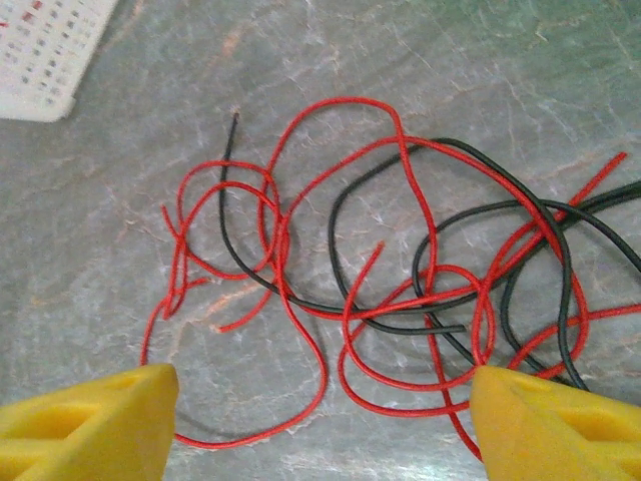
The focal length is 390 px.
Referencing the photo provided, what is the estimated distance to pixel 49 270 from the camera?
0.328 metres

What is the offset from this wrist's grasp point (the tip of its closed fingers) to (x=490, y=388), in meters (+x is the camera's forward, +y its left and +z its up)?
(-0.010, -0.035, 0.003)

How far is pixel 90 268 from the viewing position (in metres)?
0.306

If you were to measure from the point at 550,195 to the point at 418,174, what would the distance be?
62 millimetres

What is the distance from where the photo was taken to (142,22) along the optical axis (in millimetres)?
314

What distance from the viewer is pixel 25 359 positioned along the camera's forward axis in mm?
328

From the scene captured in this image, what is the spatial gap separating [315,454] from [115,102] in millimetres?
301

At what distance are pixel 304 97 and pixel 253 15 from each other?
3.10 inches

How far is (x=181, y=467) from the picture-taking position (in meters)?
0.248

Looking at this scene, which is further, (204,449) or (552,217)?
(204,449)

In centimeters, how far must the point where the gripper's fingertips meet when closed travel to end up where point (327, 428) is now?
13.5

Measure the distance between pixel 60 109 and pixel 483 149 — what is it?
33.6 cm

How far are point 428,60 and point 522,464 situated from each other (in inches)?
7.70

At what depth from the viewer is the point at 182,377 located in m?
0.255

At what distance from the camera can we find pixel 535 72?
187 mm

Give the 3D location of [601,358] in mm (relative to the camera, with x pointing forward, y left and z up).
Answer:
(163, -117, -51)

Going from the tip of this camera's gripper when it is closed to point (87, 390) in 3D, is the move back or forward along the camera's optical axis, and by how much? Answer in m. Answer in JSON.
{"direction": "back", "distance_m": 0.018}

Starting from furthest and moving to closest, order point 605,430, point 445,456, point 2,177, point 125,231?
point 2,177 → point 125,231 → point 445,456 → point 605,430

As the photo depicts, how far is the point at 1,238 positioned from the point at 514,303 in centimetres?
43.4

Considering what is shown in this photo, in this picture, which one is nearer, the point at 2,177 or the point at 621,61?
the point at 621,61

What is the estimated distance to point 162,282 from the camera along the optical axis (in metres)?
0.272

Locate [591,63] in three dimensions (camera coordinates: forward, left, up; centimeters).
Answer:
(17.7, -12.2, 7.9)

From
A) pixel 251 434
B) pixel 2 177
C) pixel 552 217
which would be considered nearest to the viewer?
pixel 552 217

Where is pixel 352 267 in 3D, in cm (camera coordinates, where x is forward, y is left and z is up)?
(21.5, -1.5, -1.6)

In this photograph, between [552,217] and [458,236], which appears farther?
[458,236]

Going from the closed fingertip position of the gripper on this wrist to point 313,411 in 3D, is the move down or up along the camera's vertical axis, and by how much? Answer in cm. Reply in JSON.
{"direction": "down", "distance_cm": 6.1}

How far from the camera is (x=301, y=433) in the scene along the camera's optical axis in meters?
0.216
